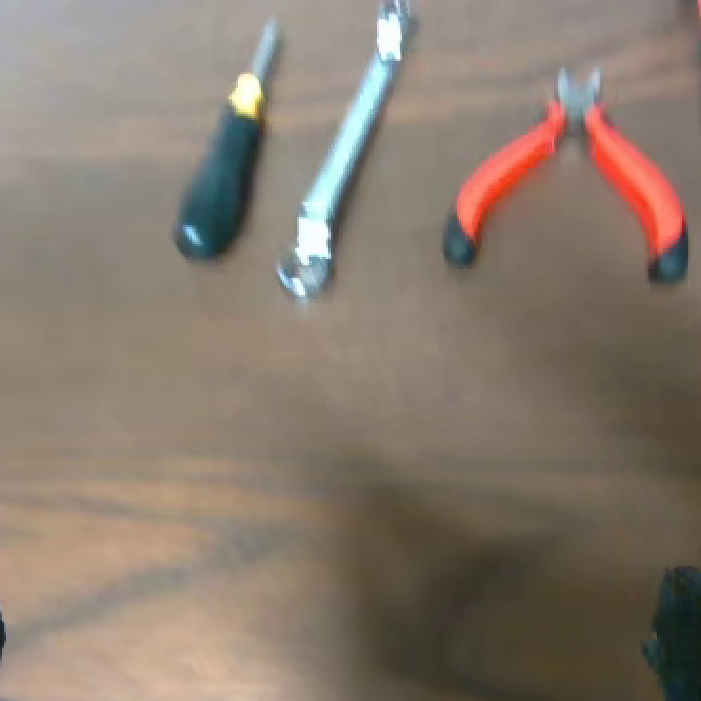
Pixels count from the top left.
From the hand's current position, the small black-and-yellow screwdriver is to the left.
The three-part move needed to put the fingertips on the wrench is 0 inches to the left, 0 inches up and 7 inches forward.
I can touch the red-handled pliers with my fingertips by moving 4 inches to the right, 2 inches up and 9 inches forward.
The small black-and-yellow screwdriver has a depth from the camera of 11 inches.
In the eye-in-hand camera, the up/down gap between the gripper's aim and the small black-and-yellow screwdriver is 1 inch up.
